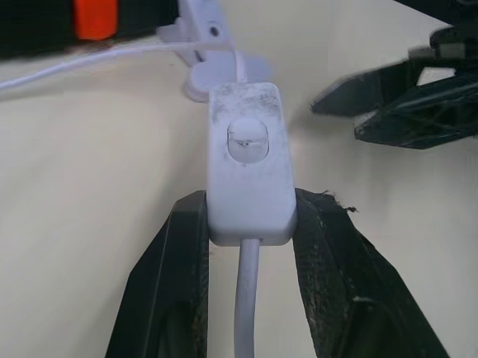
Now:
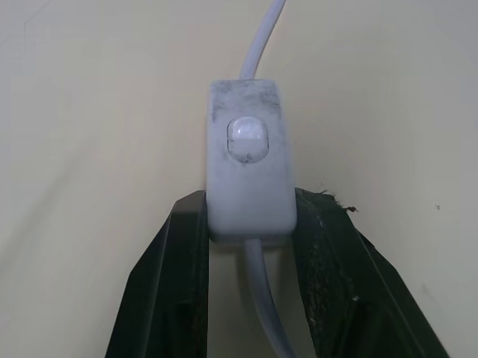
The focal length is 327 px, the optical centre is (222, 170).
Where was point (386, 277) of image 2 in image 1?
on the gripper
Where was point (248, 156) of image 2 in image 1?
moved
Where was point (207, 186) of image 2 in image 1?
moved
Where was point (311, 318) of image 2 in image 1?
on the gripper
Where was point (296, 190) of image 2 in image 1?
on the gripper
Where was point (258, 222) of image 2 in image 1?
moved
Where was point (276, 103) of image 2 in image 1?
moved
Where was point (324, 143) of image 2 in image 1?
[9, 348]
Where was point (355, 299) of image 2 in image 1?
on the gripper
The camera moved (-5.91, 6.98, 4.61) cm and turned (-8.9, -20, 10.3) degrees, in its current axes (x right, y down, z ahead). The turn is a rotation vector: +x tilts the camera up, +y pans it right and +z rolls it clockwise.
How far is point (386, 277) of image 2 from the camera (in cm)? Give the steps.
Match in image 1: it moves with the camera, so can't triangulate
Depth ≈ 6.2 cm
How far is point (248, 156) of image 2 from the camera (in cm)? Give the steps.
Match in image 1: it moved, so can't triangulate
Depth ≈ 8.8 cm
